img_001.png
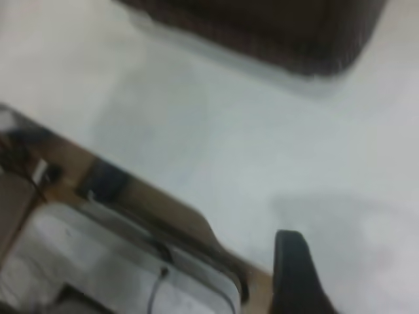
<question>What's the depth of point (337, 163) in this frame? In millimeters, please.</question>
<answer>523</answer>
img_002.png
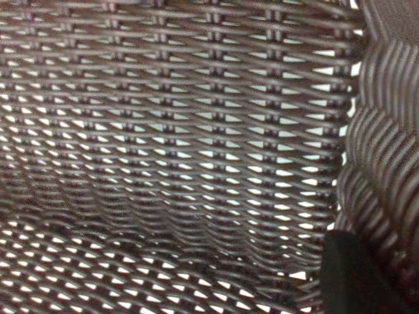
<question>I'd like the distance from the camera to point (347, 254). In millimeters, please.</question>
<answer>106</answer>
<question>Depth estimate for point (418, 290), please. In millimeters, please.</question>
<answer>105</answer>
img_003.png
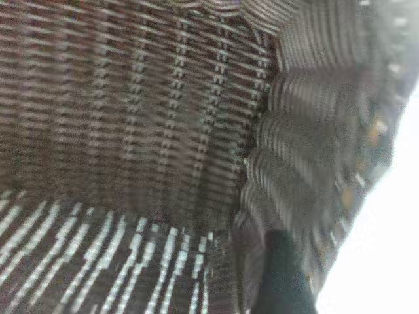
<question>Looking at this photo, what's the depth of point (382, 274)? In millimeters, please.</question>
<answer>312</answer>
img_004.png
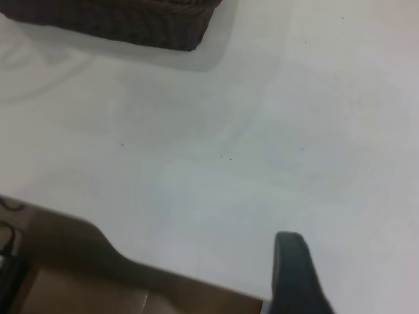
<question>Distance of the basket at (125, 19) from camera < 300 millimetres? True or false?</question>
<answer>False</answer>
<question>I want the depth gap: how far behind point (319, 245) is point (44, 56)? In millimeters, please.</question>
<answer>78</answer>
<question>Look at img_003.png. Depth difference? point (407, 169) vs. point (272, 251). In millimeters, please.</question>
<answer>175</answer>
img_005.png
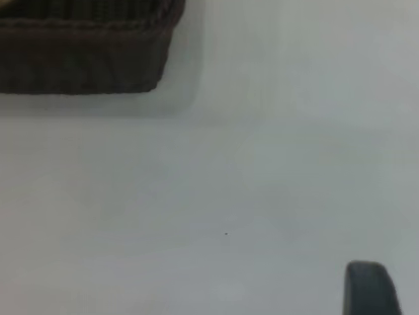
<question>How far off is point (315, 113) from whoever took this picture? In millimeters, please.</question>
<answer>560</answer>
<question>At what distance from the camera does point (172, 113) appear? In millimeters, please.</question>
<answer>562</answer>
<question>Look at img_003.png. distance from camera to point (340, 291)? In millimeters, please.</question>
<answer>319</answer>
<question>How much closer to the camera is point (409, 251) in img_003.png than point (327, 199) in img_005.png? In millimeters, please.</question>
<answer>212</answer>
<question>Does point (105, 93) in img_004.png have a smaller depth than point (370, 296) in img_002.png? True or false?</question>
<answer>False</answer>
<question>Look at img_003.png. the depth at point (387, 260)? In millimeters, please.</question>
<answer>308</answer>
